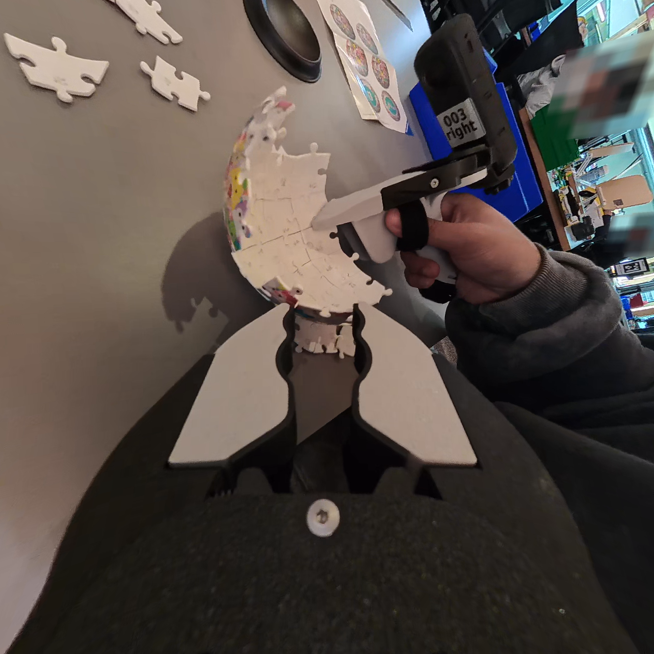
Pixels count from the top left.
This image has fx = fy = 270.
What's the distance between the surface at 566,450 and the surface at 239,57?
About 41.1 cm
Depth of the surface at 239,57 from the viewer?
About 23.3 cm
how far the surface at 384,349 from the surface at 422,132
About 54.0 cm
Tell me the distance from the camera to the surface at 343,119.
About 31.9 cm
